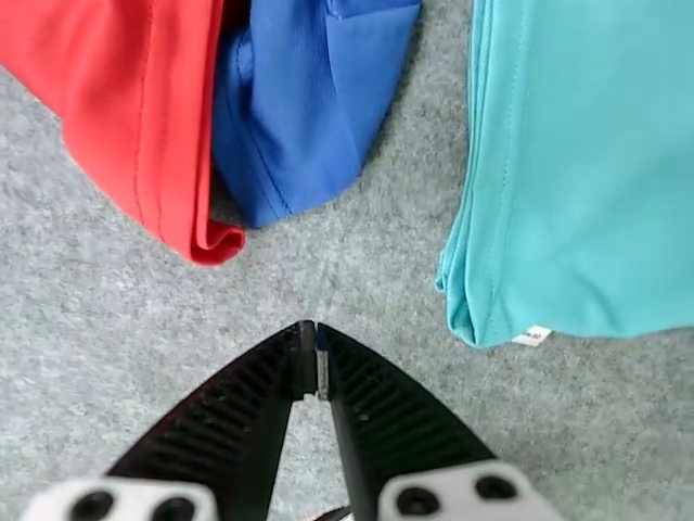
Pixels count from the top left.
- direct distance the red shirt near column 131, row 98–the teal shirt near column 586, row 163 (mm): 164
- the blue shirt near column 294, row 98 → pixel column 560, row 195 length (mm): 110
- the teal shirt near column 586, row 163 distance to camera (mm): 192
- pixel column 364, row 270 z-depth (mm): 213
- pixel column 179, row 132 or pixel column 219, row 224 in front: pixel column 179, row 132
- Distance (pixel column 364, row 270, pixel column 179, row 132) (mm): 98
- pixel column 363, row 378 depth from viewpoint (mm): 108
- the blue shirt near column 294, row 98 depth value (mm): 168
